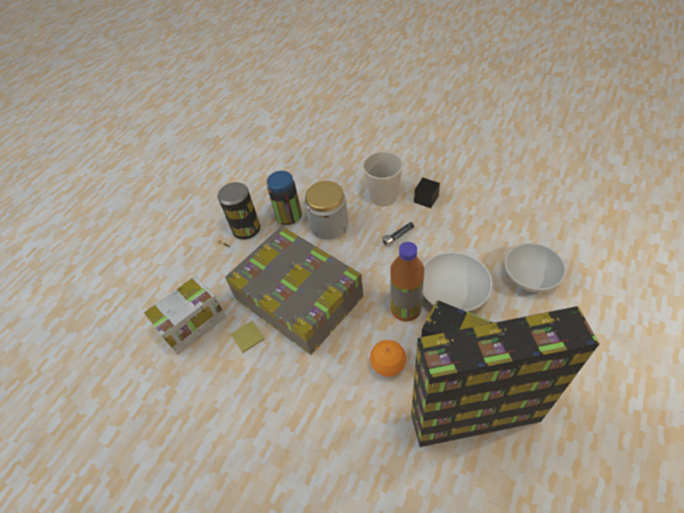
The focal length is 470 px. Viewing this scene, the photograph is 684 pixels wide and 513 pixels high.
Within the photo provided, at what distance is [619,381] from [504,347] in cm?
38.1

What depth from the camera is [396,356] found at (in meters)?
0.800

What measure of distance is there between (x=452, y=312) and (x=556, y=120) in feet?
2.284

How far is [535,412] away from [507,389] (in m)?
0.146

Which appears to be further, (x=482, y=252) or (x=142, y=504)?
(x=482, y=252)

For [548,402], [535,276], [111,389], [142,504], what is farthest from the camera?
[535,276]

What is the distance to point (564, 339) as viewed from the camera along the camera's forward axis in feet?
1.821

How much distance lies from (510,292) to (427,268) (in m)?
0.166

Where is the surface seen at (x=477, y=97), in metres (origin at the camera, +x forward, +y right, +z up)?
(1.307, 0.376, 0.442)

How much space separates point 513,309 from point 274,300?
452 mm

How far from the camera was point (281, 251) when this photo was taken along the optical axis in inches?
36.52

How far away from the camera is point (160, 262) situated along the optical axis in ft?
3.425

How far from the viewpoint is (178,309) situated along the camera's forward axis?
868mm

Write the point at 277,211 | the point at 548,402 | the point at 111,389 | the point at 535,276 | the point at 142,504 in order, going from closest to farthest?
the point at 548,402 < the point at 142,504 < the point at 111,389 < the point at 535,276 < the point at 277,211

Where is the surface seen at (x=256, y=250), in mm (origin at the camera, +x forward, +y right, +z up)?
(935, -169, 11)

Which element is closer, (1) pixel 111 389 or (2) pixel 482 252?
(1) pixel 111 389

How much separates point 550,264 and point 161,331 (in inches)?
29.49

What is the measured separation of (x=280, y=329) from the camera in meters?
0.895

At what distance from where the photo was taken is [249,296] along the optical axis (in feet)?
2.882

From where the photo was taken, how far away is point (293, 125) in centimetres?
130.3

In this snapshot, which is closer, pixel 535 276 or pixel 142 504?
pixel 142 504

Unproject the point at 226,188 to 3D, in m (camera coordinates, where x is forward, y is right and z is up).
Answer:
(0.992, -0.244, 0.143)

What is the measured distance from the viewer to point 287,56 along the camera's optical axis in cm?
152.7
